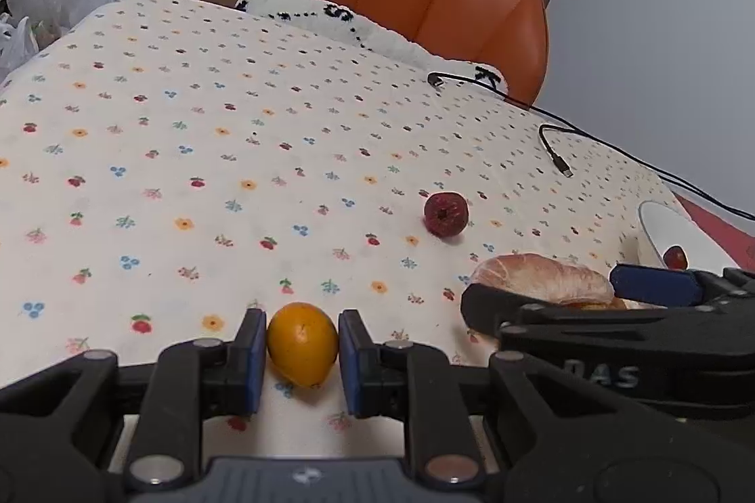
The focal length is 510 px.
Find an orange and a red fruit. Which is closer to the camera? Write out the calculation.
Orange: at (300, 338), depth ≈ 14.4 cm
Red fruit: at (447, 210), depth ≈ 25.8 cm
Compare the depths: 14.4 < 25.8
Closer to the camera: orange
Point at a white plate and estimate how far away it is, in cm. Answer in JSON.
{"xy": [665, 228], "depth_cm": 35.6}
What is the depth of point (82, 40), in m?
0.304
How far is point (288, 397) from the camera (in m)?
0.157
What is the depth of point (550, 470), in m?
0.055
